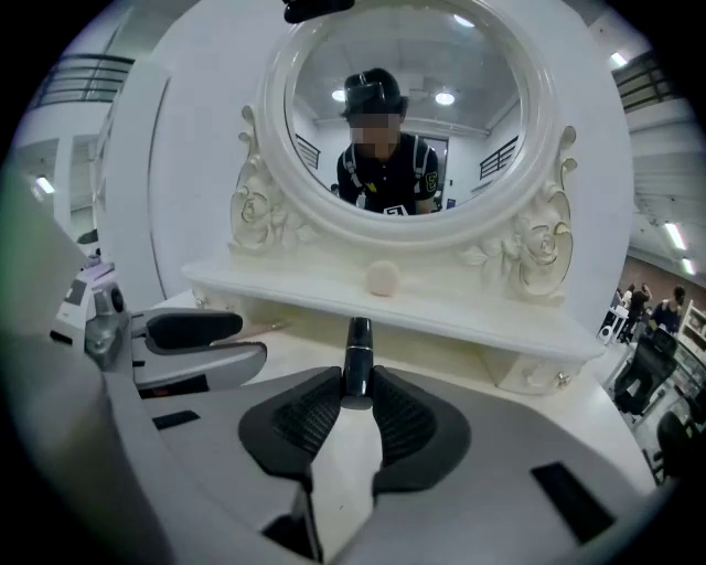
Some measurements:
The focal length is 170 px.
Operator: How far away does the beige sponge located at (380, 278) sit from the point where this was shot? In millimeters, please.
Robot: 190 mm
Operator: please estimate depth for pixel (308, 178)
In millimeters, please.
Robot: 239 mm
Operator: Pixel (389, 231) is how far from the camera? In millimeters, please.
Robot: 227 mm
